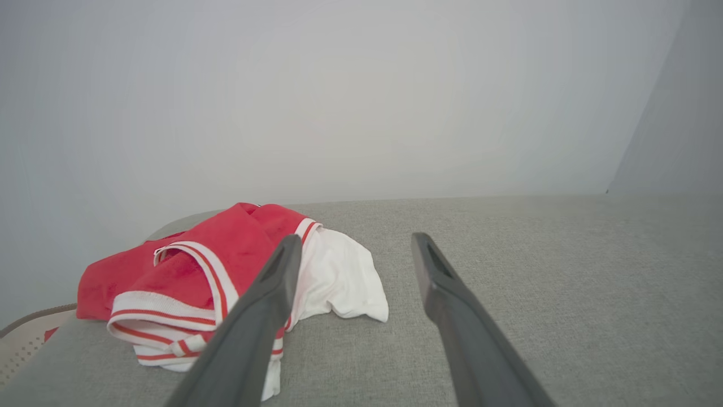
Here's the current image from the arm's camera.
the spot at <330, 262> depth from viewpoint: 27.8 centimeters
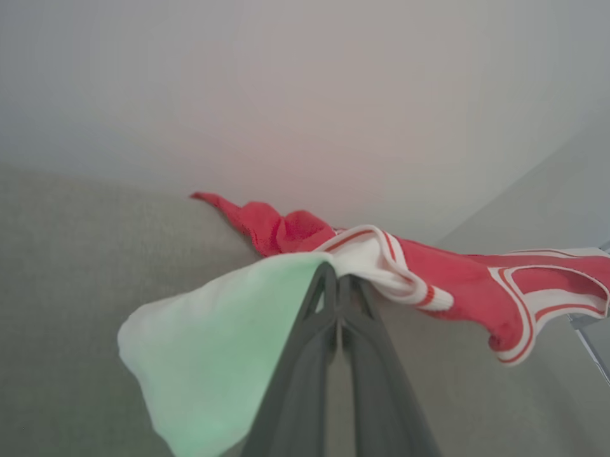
the spot at <84, 379> depth from viewpoint: 17.9 centimeters
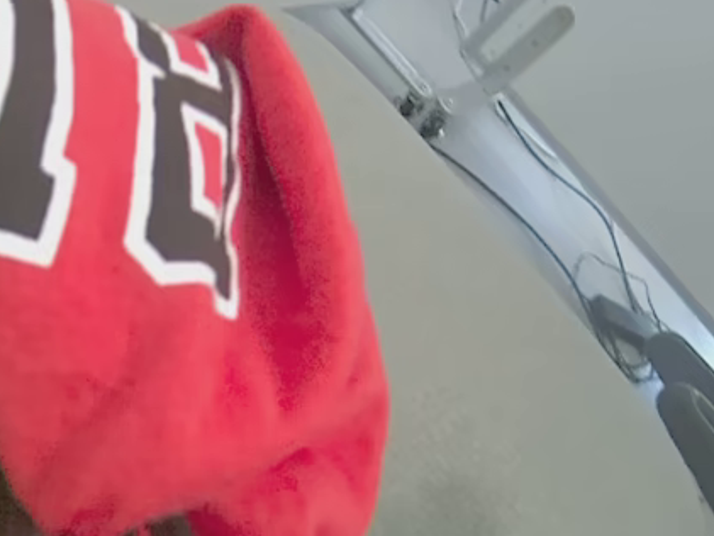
the spot at <468, 475> depth from viewpoint: 46.6 centimeters
